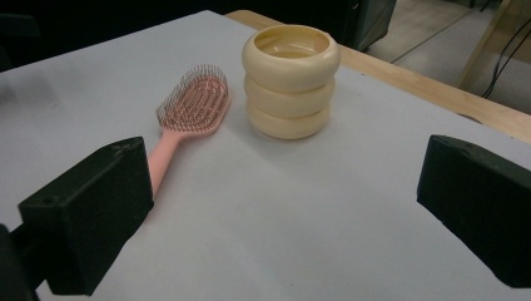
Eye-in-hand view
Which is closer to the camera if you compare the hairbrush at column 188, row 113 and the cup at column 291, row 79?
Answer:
cup
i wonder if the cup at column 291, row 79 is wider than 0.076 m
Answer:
yes
